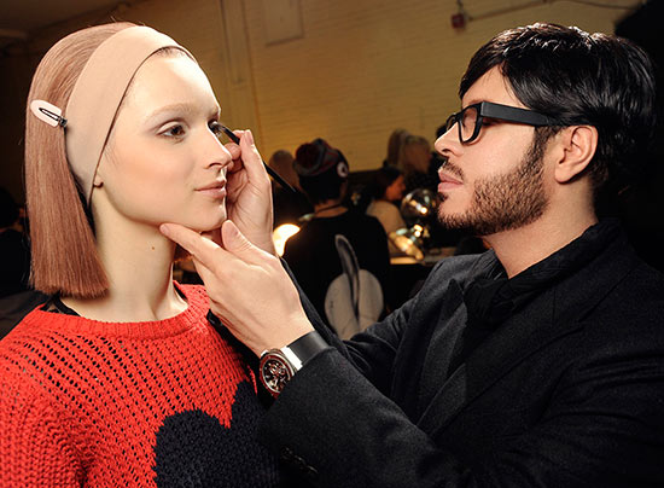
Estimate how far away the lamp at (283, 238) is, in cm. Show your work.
Opposite edges: (297, 225), (277, 254)
Real span ≈ 19.8 cm
Span in pixels = √((297 − 277)² + (254 − 225)²) = 35 px
Focal length ≈ 530 px
Distance from the camera = focal length × real span ÷ span in pixels = 530 × 19.8 ÷ 35 = 299.8 cm
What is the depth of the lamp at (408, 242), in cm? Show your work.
Opposite edges: (416, 224), (416, 260)
Real span ≈ 26.3 cm
Span in pixels = 260 − 224 = 36 px
Distance from the camera = focal length × real span ÷ span in pixels = 530 × 26.3 ÷ 36 = 387.2 cm
